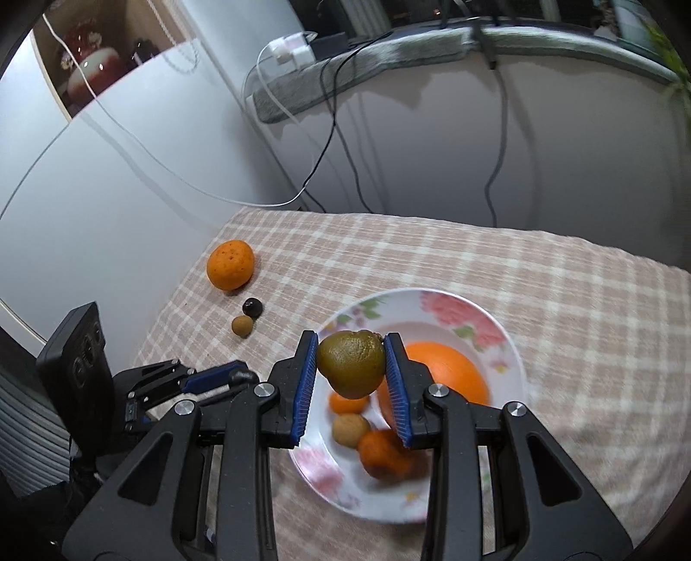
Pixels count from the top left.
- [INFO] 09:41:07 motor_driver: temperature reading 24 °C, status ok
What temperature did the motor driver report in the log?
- The motor driver reported a temperature of 24 °C.
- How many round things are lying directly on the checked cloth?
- Three
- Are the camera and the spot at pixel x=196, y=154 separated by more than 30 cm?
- yes
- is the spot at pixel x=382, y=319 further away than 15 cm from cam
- yes
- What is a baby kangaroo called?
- A joey
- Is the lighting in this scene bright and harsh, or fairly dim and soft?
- Fairly dim and soft
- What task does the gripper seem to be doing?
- Moving fruit onto a plate
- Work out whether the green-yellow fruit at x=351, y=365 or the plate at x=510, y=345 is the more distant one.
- Measured from the camera, the farther of the green-yellow fruit at x=351, y=365 and the plate at x=510, y=345 is the plate.
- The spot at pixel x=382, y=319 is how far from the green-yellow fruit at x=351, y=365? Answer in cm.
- A straight line from the green-yellow fruit at x=351, y=365 to the spot at pixel x=382, y=319 would be 10.7 cm long.
